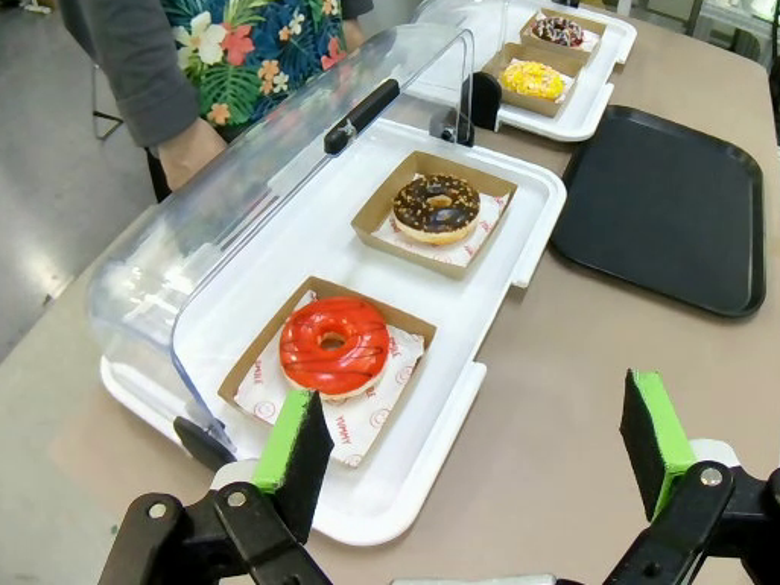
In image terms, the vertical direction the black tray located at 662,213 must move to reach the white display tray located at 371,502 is down.
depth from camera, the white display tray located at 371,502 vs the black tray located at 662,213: closer
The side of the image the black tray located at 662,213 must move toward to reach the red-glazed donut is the left.
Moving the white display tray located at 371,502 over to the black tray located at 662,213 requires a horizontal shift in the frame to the right.
